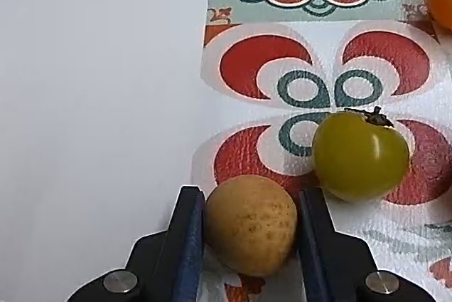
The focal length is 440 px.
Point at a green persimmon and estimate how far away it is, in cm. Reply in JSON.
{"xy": [360, 156], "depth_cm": 11.8}
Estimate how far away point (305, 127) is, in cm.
15.1
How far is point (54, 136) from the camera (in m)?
0.154
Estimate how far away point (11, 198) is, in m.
0.139
